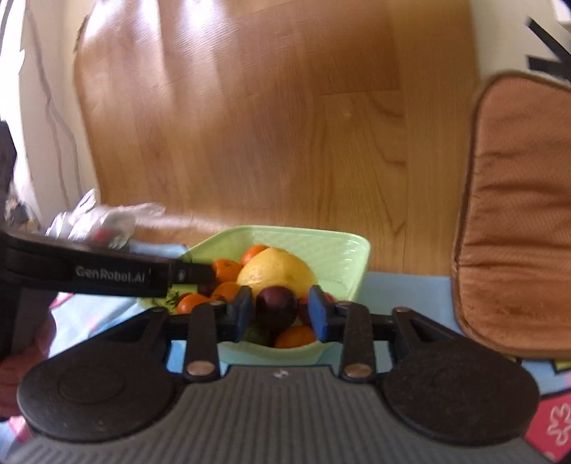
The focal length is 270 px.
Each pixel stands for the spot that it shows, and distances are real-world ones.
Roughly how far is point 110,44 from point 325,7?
43.4cm

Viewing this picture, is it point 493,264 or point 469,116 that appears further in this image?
point 493,264

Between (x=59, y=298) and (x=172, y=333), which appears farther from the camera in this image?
(x=59, y=298)

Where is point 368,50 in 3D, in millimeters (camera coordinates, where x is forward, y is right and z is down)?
(213, 90, -182)

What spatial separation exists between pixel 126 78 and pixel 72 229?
0.296 m

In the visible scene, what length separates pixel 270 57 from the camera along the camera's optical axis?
25.8cm

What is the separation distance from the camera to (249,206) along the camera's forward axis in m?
0.385

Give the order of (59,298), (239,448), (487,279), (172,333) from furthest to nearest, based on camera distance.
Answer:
(59,298) → (487,279) → (172,333) → (239,448)

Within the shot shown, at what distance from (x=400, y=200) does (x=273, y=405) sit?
0.290 meters

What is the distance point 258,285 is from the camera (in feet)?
0.620

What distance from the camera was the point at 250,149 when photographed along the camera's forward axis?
0.336 meters

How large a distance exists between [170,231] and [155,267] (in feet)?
1.162

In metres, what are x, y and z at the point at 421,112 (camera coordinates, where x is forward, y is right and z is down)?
(0.230, 0.148, -0.123)

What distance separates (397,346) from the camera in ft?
0.239

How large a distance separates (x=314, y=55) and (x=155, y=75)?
271 mm

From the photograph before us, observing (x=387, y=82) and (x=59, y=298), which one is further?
(x=59, y=298)

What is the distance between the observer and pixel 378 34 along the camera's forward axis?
19.9 centimetres

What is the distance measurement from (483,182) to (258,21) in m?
0.310

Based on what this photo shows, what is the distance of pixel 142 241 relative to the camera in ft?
1.475

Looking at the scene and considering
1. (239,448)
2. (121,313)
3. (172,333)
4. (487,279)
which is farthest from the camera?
(121,313)

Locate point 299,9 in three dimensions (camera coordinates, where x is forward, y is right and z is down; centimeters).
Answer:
(21.6, 2.1, -24.0)

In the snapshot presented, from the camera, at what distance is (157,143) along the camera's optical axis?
41.2 cm

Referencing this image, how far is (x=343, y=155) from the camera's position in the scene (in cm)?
29.3
